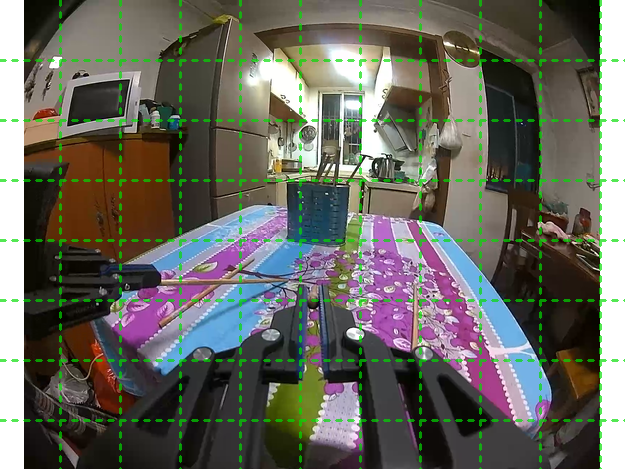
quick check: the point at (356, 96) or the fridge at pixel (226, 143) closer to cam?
The fridge at pixel (226, 143)

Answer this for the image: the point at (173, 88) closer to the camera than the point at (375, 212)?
Yep

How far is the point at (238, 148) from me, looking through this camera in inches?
About 43.9in

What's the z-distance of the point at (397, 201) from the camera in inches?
About 69.2in

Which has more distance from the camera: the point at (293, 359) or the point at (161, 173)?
The point at (161, 173)

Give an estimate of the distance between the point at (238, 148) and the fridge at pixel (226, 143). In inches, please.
About 4.8in

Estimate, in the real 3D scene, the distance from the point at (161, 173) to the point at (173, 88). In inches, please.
About 22.7in

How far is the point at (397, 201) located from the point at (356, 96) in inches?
About 102.7in

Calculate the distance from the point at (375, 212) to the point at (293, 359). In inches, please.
About 73.5in

